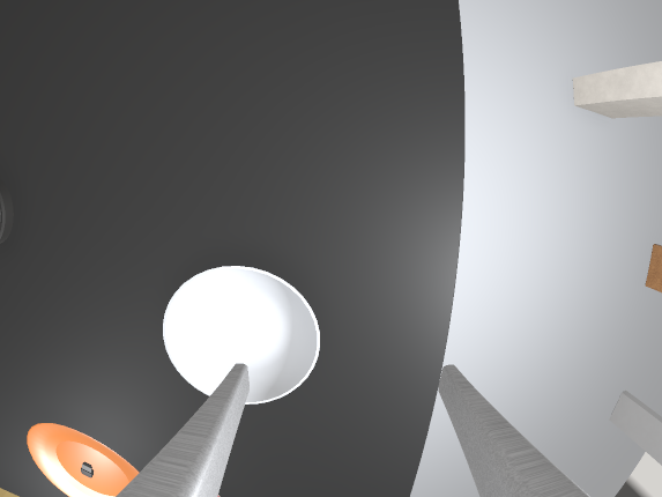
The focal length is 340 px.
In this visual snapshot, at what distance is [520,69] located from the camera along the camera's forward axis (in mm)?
1102

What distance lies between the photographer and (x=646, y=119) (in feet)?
4.135

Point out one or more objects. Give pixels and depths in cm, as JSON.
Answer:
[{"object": "plate", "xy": [68, 459], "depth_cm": 38.0}, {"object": "bowl", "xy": [242, 332], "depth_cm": 36.3}]

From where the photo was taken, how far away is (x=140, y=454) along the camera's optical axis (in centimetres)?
39.5

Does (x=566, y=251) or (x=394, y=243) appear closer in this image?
(x=394, y=243)

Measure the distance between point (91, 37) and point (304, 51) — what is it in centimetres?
25.1

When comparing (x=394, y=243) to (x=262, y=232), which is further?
(x=394, y=243)

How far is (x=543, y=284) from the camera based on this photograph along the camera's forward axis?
4.445ft

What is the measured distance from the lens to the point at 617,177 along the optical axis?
1.301 m

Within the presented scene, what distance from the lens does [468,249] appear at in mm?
1245

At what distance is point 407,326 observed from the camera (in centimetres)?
39.5

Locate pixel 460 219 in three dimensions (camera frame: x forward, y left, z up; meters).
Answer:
(0.372, -0.151, 0.034)

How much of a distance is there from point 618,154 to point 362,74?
179.1 centimetres

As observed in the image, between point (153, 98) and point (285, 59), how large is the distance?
0.476 ft

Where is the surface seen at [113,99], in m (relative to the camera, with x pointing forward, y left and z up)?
(0.285, 0.233, 0.158)

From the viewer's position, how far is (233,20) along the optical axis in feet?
0.935

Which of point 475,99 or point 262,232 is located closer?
point 262,232

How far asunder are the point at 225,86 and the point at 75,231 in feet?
0.784
